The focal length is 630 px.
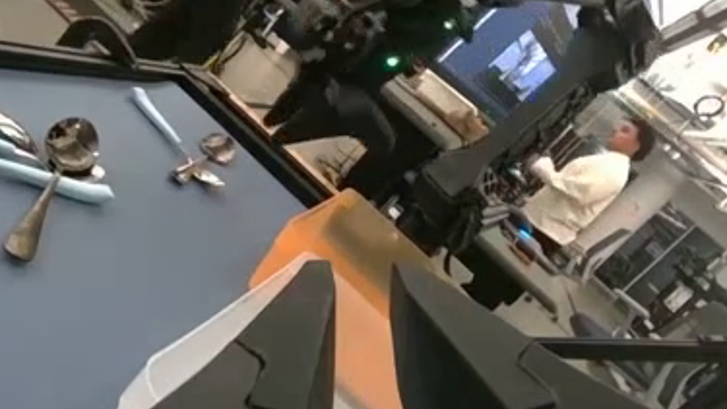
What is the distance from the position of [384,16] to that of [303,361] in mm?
511

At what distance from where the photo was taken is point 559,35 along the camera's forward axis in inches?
43.64

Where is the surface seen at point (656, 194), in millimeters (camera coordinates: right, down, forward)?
(1702, -62, 3832)

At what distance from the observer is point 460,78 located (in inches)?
41.01

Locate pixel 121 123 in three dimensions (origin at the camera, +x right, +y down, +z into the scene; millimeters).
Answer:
(-231, -78, 577)

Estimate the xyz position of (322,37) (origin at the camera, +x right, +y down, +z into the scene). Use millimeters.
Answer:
(-36, -144, 535)

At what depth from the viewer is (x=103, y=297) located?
1.219ft

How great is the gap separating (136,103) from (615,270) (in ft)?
12.193

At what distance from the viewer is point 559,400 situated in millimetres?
64

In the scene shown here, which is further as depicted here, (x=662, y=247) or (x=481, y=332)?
(x=662, y=247)

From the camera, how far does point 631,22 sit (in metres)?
0.673

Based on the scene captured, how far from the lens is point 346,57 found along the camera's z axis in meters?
0.553

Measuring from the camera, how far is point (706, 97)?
3798 millimetres

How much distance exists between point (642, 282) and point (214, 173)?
12.226 feet

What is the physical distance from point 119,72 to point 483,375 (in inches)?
26.24

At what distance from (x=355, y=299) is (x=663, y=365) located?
1.608ft

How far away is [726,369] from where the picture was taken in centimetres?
71.9

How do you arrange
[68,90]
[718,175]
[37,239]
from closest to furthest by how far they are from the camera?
[37,239] → [68,90] → [718,175]

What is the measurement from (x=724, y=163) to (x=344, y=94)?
3884 mm

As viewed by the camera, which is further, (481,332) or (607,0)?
(607,0)

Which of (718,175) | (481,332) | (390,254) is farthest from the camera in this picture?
(718,175)

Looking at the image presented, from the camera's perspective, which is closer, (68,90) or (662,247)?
(68,90)

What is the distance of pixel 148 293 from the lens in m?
0.408
